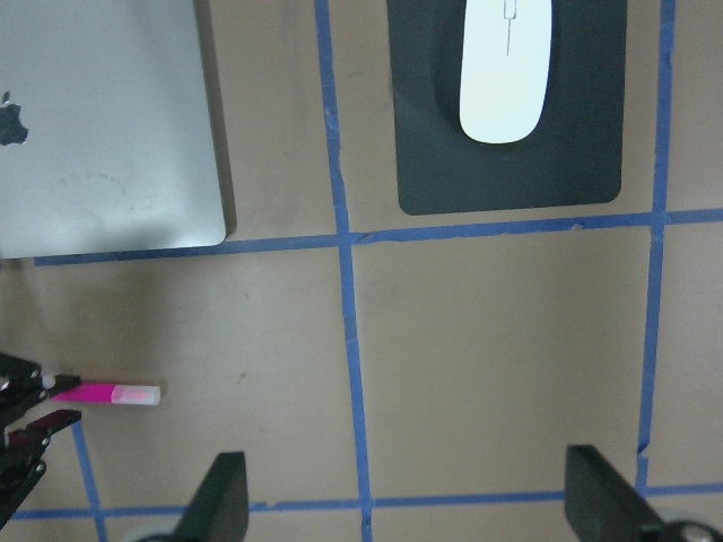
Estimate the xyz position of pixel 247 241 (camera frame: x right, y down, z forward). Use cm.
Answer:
(-9.1, -2.3, 41.1)

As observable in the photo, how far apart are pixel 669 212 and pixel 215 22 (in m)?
0.361

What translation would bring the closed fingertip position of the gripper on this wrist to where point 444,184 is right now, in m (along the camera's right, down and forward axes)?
(0.049, -0.122, 0.234)

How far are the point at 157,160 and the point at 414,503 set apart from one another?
358 mm

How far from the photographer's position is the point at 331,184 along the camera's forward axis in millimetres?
398

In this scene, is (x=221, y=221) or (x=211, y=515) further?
(x=221, y=221)

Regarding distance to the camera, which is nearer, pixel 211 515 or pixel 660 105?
pixel 211 515

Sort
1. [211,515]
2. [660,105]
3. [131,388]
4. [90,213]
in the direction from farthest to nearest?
1. [131,388]
2. [90,213]
3. [660,105]
4. [211,515]

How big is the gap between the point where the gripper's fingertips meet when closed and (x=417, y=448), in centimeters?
31.0

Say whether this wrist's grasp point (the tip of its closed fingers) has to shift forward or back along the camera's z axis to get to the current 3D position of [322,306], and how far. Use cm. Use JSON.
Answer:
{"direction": "forward", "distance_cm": 26.3}

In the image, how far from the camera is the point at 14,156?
0.394 meters

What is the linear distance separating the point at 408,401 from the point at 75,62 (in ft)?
1.191

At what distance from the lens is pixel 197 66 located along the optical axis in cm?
37.4

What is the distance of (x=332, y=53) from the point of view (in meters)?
0.374

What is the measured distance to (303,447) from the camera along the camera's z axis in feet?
1.497

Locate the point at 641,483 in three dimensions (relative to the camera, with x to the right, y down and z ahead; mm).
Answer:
(241, 185, 454)

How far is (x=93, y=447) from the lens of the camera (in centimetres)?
46.4

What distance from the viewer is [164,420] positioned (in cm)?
45.4

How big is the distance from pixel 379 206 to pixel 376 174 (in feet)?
0.078

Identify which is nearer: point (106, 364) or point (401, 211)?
point (401, 211)

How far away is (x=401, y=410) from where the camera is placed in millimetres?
444

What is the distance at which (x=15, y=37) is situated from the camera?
1.224ft

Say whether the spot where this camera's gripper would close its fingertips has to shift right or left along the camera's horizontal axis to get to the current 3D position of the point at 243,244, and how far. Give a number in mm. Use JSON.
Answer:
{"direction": "left", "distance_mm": 106}

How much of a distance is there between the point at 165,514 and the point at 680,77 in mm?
553

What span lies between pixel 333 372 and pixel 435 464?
122mm

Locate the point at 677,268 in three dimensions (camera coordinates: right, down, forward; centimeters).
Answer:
(24.2, -0.2, 40.5)

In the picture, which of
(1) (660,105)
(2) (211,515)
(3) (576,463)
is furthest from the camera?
(1) (660,105)
